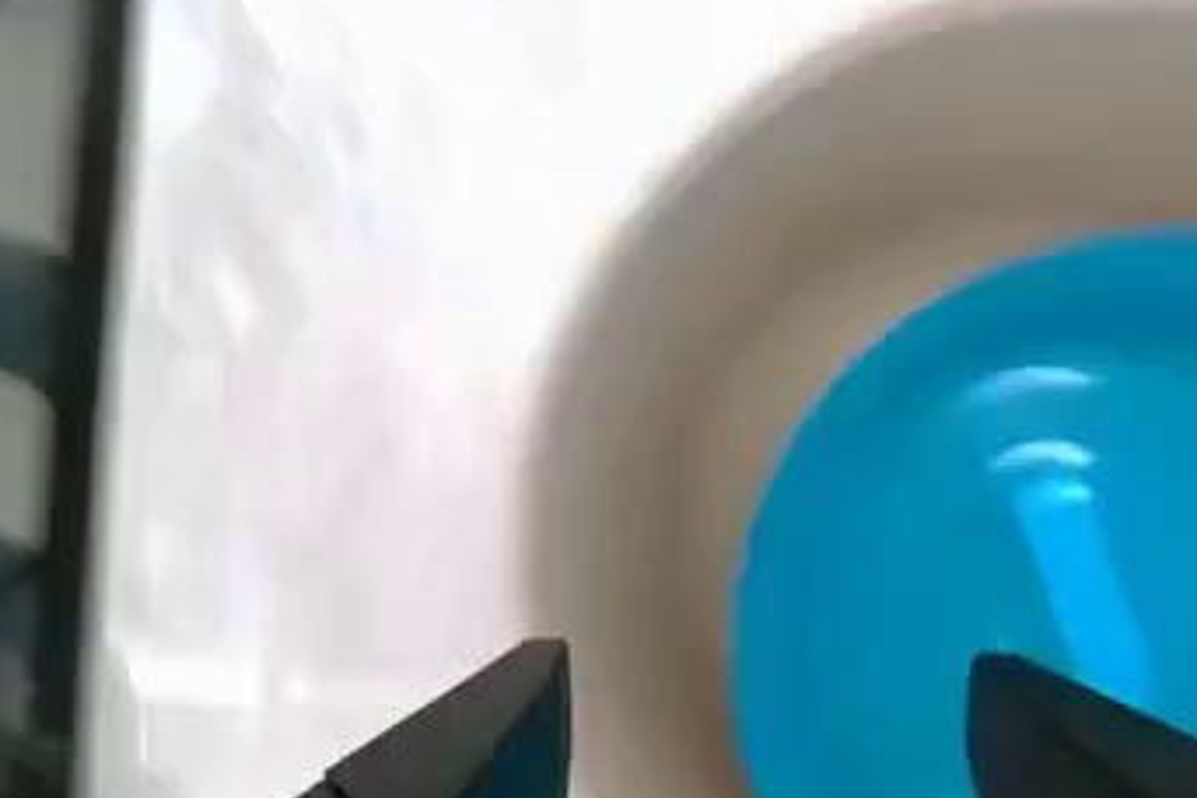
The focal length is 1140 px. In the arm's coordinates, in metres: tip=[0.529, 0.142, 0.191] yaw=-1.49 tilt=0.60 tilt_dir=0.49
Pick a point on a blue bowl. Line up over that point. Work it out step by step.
Blue bowl: at (1170, 621)
Spot straight below the gripper: (870, 698)
Offset right in the image ≈ 0.052 m
Offset up in the image ≈ 0.014 m
Image right, in the arm's axes = (cos(yaw), sin(yaw)) = (cos(-1.49), sin(-1.49)) = (0.081, -0.997)
Image up, in the arm's axes = (-sin(yaw), cos(yaw)) = (0.997, 0.081)
Move = offset right · image right + offset up · image up = 0.052 · (0.081, -0.997) + 0.014 · (0.997, 0.081) = (0.018, -0.051) m
Target = tip + move = (0.529, 0.142) + (0.018, -0.051) = (0.547, 0.091) m
Length of the move = √(0.018² + (-0.051)²) = 0.054 m
Already lined up (within 0.02 m)? 0.054 ≥ 0.02, so no
